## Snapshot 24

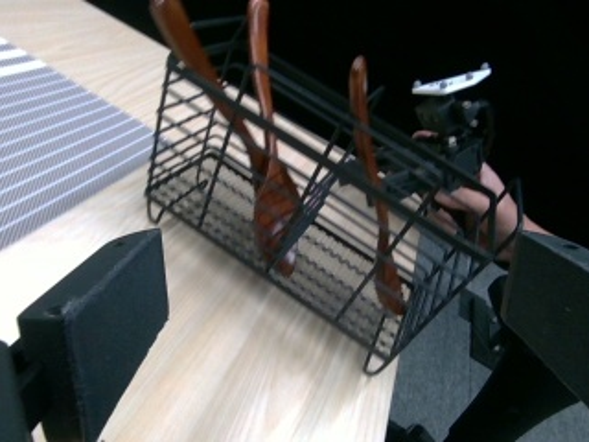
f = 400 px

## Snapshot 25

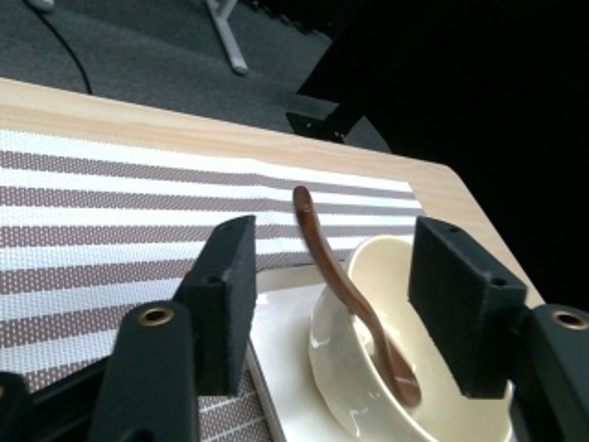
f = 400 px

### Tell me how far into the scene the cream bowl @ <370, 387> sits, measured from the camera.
17.2 cm

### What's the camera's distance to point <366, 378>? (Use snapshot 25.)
17.2 cm

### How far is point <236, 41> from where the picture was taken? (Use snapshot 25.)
194.0 cm

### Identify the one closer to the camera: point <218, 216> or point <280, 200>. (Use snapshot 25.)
point <218, 216>

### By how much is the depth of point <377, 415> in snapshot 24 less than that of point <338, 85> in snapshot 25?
135.5 cm

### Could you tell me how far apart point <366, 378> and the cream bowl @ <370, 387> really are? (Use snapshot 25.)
0.4 cm

